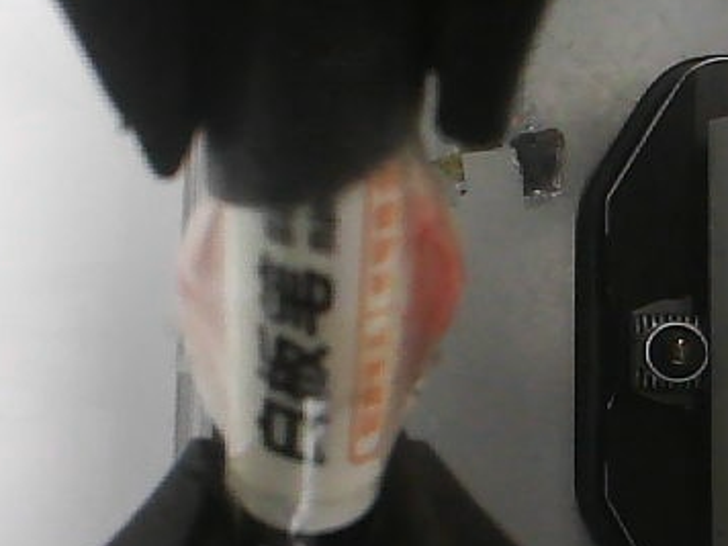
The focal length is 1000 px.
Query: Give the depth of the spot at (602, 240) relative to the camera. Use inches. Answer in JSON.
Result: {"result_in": 38.2}
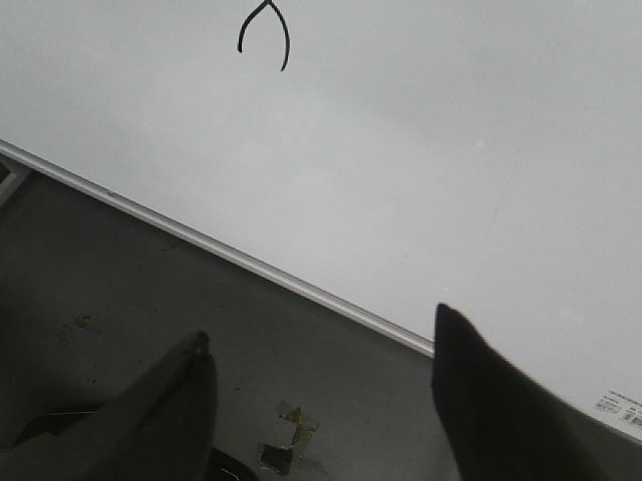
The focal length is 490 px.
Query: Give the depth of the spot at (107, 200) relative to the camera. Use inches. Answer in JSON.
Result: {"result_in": 20.9}
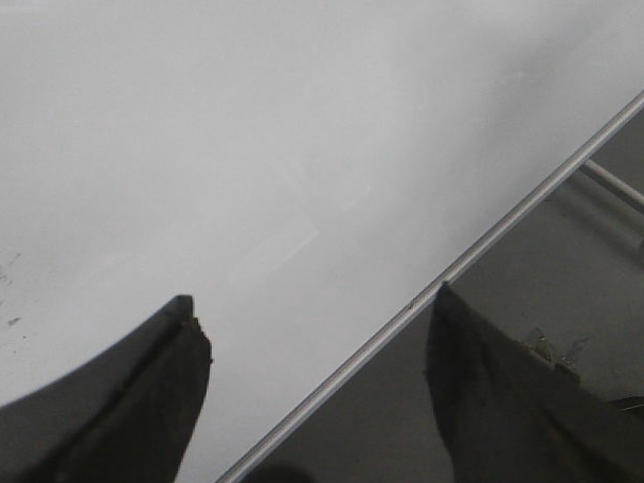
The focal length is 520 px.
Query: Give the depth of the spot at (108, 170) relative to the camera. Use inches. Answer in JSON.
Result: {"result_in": 12.0}
